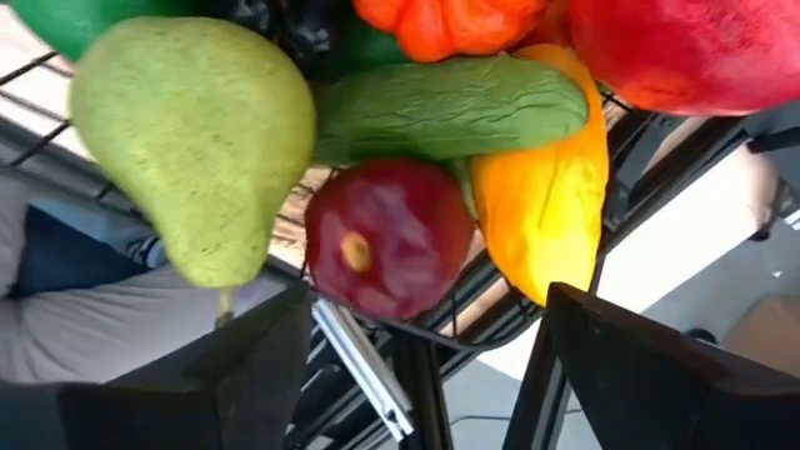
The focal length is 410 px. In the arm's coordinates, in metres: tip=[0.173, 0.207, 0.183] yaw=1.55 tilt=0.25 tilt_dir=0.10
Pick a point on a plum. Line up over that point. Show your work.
Plum: pixel (389, 238)
Going straight down, the gripper lands at: (422, 201)
Offset right in the image: about -0.013 m
Offset up in the image: about -0.011 m
Image right, in the arm's axes = (cos(yaw), sin(yaw)) = (cos(1.55), sin(1.55)) = (0.021, 1.000)
Image up, in the arm's axes = (-sin(yaw), cos(yaw)) = (-1.000, 0.021)
Move = offset right * image right + offset up * image up = -0.013 * (0.021, 1.000) + (-0.011) * (-1.000, 0.021) = (0.011, -0.013) m
New position = tip + move = (0.173, 0.207) + (0.011, -0.013) = (0.184, 0.194) m
Length of the move = sqrt(0.011^2 + (-0.013)^2) = 0.017 m
Already lined up (within 0.02 m)? 0.017 < 0.02, so yes
